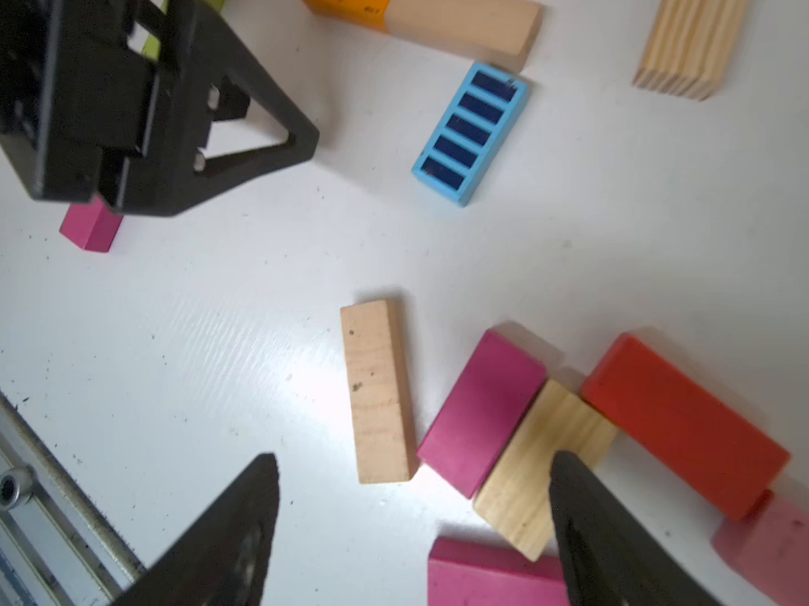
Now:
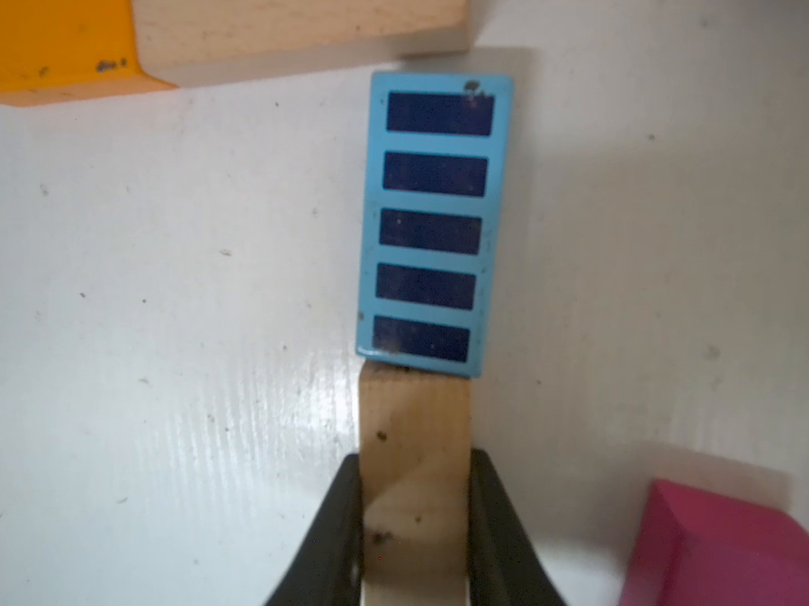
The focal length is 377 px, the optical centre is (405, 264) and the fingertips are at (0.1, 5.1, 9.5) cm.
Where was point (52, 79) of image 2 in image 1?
[342, 5]
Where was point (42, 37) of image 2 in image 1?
out of view
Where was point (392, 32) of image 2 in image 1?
[490, 47]
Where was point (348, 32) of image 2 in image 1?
[473, 39]
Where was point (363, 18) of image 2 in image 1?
[481, 37]
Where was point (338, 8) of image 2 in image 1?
[474, 29]
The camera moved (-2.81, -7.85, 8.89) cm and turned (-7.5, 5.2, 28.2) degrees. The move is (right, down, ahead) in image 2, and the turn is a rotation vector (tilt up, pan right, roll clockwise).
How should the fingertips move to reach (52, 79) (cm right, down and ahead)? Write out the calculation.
In image 1: (342, 5)
Lens distortion: small, but non-square pixels can throw off triangulation
Depth by eye ≈ 9.5 cm
Right of the camera ≈ -8.9 cm
Down from the camera ≈ -4.3 cm
Offset = (right, down, depth) − fingertips = (-8.9, -4.3, 9.5) − (0.1, 5.1, 9.5) = (-9.0, -9.4, 0.0) cm
Between the fingers? no
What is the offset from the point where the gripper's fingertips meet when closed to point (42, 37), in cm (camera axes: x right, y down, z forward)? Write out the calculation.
In image 1: out of view, so can't triangulate
Depth by eye ≈ 9.5 cm
Right of the camera ≈ -9.2 cm
Down from the camera ≈ -5.3 cm
Offset = (right, down, depth) − fingertips = (-9.2, -5.3, 9.5) − (0.1, 5.1, 9.5) = (-9.3, -10.4, 0.0) cm
Between the fingers? no
